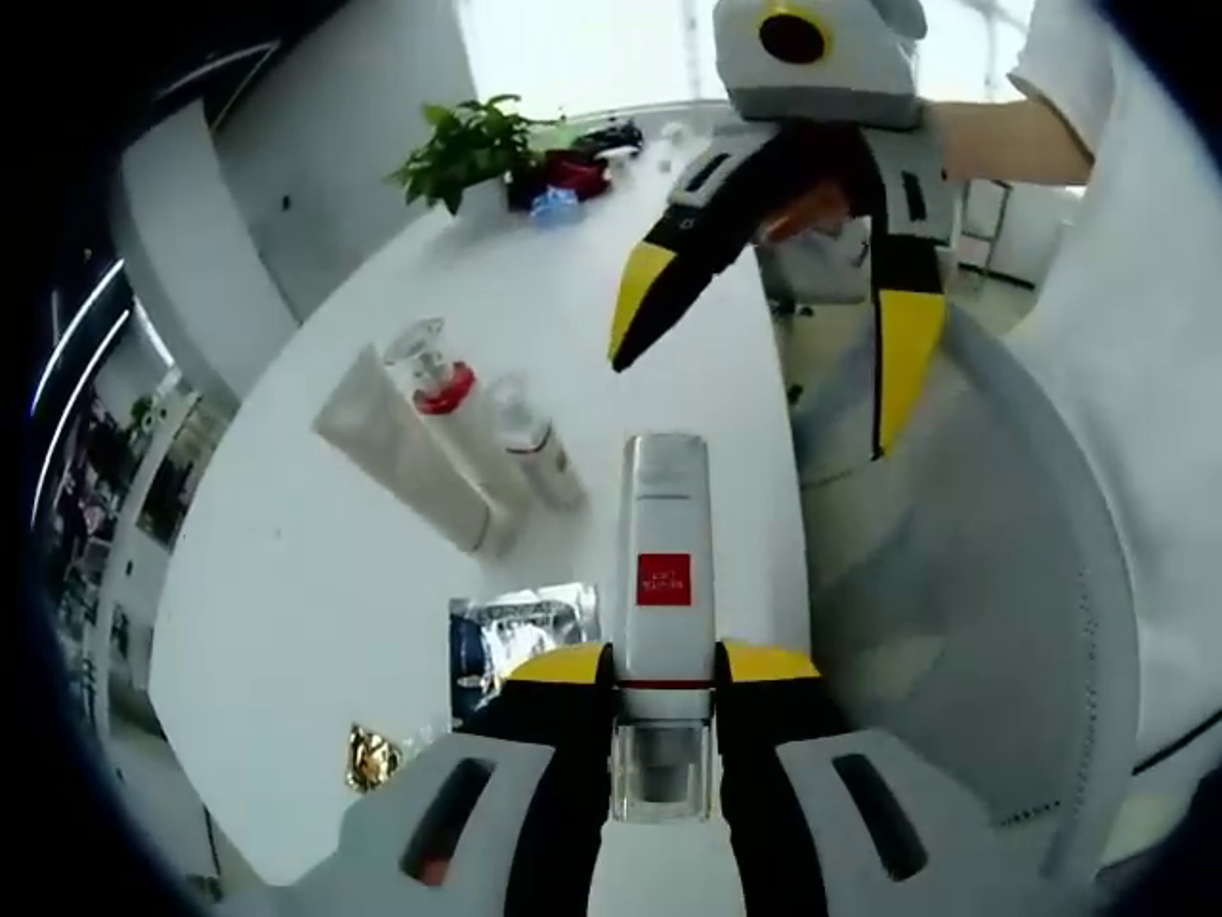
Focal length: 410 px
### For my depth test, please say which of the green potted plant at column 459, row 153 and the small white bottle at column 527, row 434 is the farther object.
Probably the green potted plant.

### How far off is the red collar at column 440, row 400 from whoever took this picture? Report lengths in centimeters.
It's roughly 22.4 cm from the lens.

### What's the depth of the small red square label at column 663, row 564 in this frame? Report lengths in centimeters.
11.4 cm from the camera.

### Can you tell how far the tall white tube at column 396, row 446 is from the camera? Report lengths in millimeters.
The depth is 191 mm.

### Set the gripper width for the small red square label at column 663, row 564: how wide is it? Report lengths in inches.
That'd be about 0.6 in.

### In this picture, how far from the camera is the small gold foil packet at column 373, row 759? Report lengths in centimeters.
Maybe 20.3 cm.

